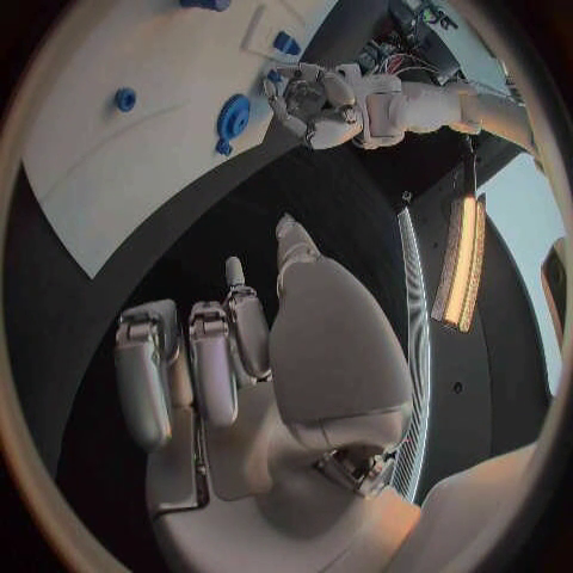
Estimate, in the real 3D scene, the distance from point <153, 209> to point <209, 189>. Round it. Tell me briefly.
Estimated: 6 inches.

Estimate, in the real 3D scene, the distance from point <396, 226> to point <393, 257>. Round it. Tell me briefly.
Estimated: 35 inches.

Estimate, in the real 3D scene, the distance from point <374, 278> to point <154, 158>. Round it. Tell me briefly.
Estimated: 64 inches.

